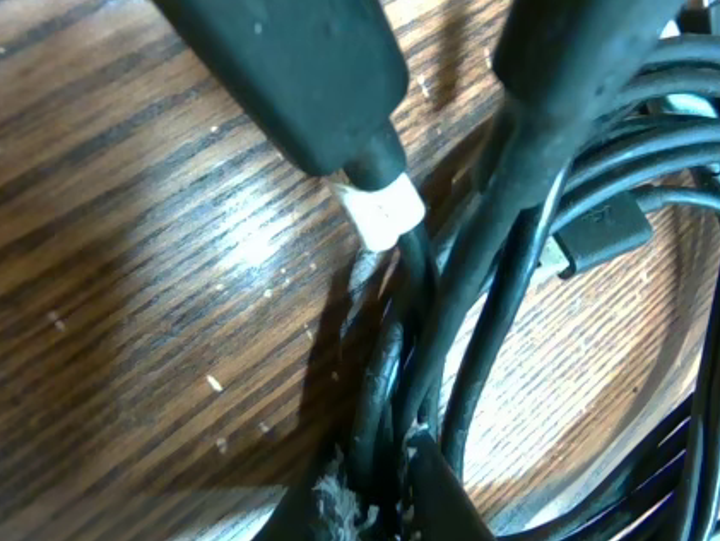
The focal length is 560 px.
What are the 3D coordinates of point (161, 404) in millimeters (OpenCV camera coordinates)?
(-28, 19, 80)

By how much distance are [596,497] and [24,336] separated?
0.408 ft

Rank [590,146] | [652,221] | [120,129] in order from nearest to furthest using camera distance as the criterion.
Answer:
[120,129] < [590,146] < [652,221]

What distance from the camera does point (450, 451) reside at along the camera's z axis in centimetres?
9.8

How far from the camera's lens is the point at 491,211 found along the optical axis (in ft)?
0.235

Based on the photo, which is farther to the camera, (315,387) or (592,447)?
(592,447)

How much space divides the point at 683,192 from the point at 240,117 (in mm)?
80

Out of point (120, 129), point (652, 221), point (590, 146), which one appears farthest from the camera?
point (652, 221)

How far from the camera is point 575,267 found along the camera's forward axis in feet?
0.308

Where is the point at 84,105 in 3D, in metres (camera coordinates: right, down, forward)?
(-0.031, -0.019, 0.064)

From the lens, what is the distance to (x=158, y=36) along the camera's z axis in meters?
0.065

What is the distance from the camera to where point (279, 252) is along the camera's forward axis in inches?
3.18

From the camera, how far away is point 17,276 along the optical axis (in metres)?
0.066

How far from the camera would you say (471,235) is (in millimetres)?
76

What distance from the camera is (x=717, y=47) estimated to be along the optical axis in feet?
0.272

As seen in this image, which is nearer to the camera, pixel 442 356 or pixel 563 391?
pixel 442 356

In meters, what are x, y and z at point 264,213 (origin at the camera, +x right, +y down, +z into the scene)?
(-0.013, -0.008, 0.078)

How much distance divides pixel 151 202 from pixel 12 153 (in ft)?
0.050

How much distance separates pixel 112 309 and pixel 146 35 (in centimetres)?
3.4

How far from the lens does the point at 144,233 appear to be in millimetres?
71

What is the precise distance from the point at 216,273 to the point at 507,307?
0.141 feet

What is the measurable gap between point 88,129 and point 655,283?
0.123 metres

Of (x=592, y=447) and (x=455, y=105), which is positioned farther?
(x=592, y=447)
